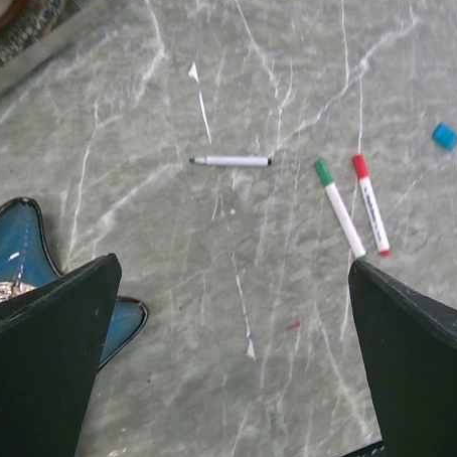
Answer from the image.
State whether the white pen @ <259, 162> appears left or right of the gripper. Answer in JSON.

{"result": "right"}

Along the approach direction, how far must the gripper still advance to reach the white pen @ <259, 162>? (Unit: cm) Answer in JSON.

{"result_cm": 23.5}

